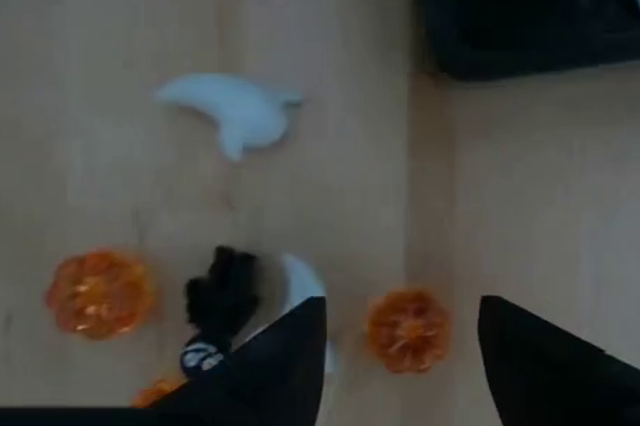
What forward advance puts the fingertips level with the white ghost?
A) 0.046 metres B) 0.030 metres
B) 0.030 metres
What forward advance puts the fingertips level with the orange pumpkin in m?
0.011 metres
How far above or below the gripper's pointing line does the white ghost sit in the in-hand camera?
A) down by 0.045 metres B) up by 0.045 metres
B) up by 0.045 metres
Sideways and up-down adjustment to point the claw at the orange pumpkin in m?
right by 0.003 metres, down by 0.012 metres
